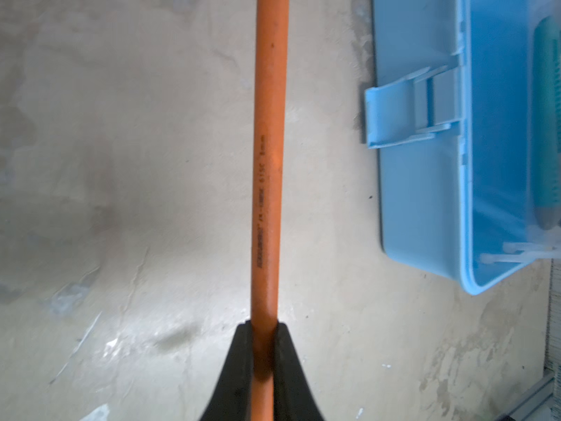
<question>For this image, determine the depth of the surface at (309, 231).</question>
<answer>197 millimeters</answer>
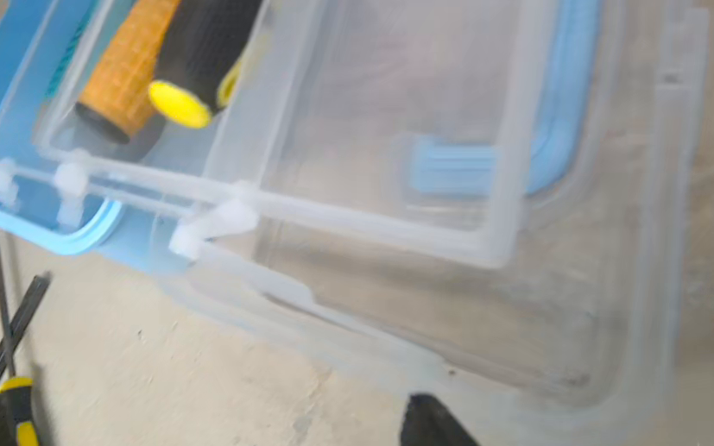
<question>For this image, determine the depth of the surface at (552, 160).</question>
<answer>231 millimeters</answer>
